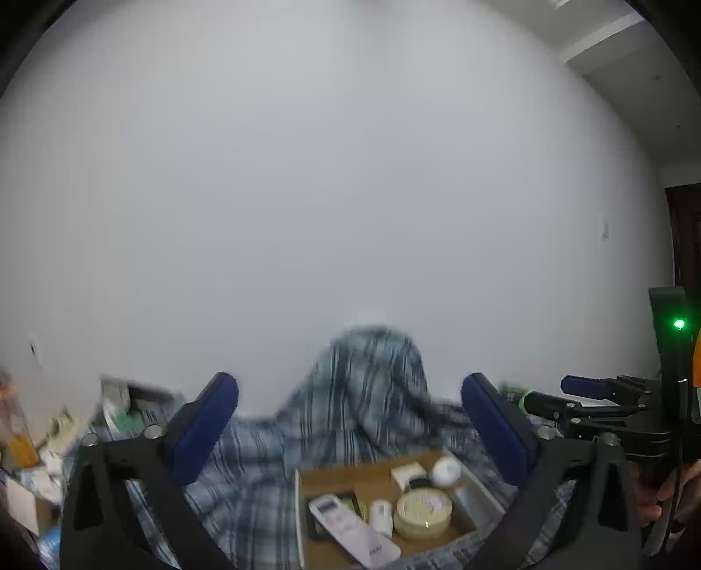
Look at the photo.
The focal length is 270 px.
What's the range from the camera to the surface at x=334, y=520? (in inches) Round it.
around 9in
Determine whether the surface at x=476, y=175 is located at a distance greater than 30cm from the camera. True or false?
true
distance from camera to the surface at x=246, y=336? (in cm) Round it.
around 49cm
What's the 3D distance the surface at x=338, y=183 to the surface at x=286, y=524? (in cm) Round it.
around 59cm
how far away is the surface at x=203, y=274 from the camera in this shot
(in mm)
around 465mm
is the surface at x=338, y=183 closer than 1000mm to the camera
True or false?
true
